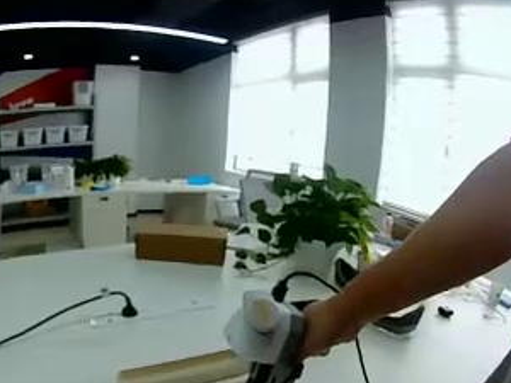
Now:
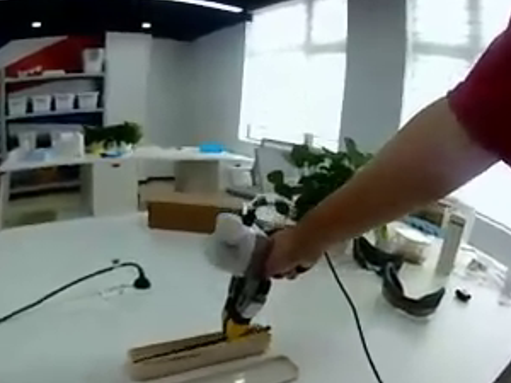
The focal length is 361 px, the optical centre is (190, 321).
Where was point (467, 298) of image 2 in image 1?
[449, 314]
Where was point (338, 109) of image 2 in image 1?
[321, 138]
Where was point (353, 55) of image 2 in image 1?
[335, 82]
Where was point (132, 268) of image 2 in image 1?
[119, 296]
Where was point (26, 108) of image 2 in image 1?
[17, 140]
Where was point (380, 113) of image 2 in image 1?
[362, 139]
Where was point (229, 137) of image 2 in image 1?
[216, 168]
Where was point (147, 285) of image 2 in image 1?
[134, 313]
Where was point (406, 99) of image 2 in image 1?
[387, 123]
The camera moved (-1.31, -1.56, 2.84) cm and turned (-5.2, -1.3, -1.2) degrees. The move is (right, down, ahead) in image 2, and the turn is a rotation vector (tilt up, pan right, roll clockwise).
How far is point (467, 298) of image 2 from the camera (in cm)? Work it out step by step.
Match in image 1: (449, 314)
Lens distortion: too large to triangulate
Depth ≈ 85.3 cm
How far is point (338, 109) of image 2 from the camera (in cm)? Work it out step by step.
Match in image 1: (321, 138)
Lens distortion: too large to triangulate
Depth ≈ 295.3 cm
